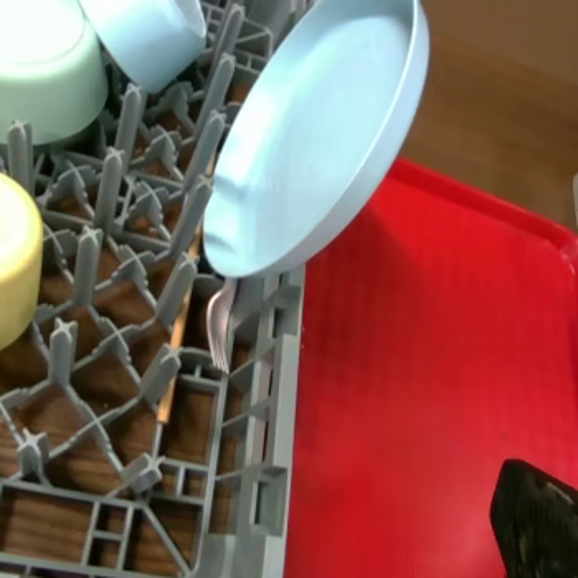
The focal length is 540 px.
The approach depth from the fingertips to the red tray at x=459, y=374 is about 28 cm.
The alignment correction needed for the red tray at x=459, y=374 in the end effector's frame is 18 cm to the right and 16 cm down.
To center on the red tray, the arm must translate right.
